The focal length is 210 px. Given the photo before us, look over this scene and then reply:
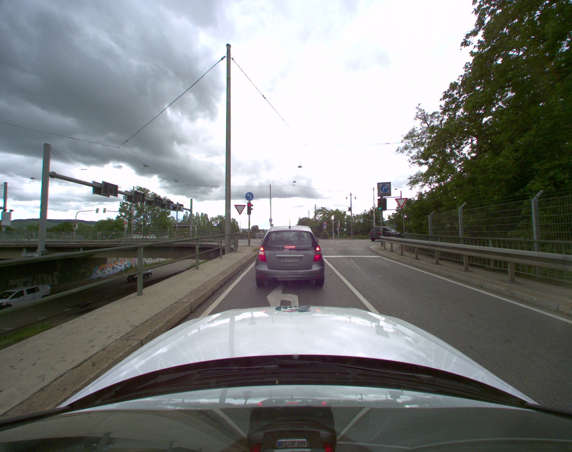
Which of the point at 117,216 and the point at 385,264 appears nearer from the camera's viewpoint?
the point at 385,264

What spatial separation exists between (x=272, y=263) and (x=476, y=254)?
5.78m

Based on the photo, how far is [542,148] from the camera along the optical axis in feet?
24.8

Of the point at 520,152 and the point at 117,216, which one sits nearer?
the point at 520,152

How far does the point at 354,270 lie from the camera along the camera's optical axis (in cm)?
751

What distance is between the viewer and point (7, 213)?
38797mm

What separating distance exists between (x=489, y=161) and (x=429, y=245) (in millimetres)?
5306

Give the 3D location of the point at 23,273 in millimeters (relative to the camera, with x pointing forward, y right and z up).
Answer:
(26999, -33647, -6045)

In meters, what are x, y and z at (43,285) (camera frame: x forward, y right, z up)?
(24.42, -28.12, -6.82)

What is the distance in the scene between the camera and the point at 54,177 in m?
17.4

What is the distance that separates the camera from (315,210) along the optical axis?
76904 mm

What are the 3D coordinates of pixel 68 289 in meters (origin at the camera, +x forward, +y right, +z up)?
(29.98, -31.02, -9.01)

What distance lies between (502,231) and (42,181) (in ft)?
105

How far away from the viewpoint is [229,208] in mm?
11748

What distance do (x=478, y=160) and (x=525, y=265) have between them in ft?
23.3

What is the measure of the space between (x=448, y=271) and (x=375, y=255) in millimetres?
5129

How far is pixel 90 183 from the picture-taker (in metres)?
20.5

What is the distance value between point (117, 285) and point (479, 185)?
42.1m

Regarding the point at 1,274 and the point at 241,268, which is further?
the point at 1,274

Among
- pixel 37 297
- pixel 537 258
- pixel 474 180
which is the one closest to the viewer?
pixel 537 258

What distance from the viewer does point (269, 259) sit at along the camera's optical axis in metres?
5.19

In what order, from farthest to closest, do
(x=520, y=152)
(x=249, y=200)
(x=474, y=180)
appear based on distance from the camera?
(x=249, y=200)
(x=474, y=180)
(x=520, y=152)

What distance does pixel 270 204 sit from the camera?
46.7 metres
